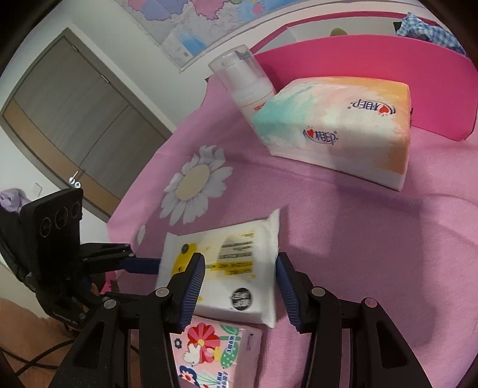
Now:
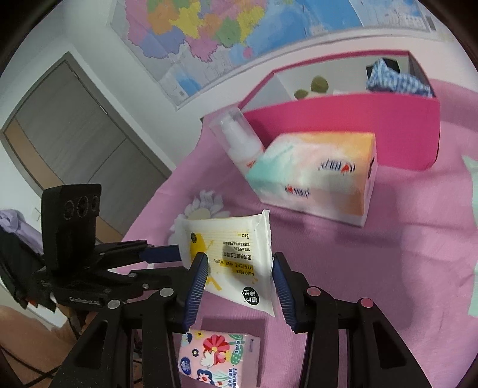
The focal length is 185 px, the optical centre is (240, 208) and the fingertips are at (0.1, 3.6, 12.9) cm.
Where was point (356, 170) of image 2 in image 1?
[397, 113]
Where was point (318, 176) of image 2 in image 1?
[349, 116]
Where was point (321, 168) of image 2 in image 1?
[352, 107]
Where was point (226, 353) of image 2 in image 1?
[214, 351]
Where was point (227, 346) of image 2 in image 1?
[217, 342]
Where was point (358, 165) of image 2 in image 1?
[399, 109]
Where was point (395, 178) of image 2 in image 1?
[429, 144]
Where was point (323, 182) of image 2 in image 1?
[356, 123]
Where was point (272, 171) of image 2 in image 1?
[286, 110]
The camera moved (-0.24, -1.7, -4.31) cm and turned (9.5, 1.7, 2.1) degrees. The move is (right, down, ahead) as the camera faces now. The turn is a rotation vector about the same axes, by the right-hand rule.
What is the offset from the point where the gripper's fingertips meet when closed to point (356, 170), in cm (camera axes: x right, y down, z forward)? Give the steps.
Match in image 1: (397, 113)
Lens distortion: too large to triangulate
Depth ≈ 12.2 cm
Right of the camera ≈ 9.1 cm
Down from the camera ≈ -3.0 cm
From the fingertips = (right, down, depth) − fingertips = (9.1, -3.0, 12.2) − (0.1, 3.6, 12.9) = (9.0, -6.6, -0.7) cm
Between the fingers? no
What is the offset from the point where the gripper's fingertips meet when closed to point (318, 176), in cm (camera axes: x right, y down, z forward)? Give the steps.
Match in image 1: (349, 116)
Lens distortion: too large to triangulate
Depth ≈ 14.1 cm
Right of the camera ≈ 6.4 cm
Down from the camera ≈ -2.7 cm
From the fingertips = (right, down, depth) − fingertips = (6.4, -2.7, 14.1) − (0.1, 3.6, 12.9) = (6.3, -6.3, 1.2) cm
Between the fingers? no
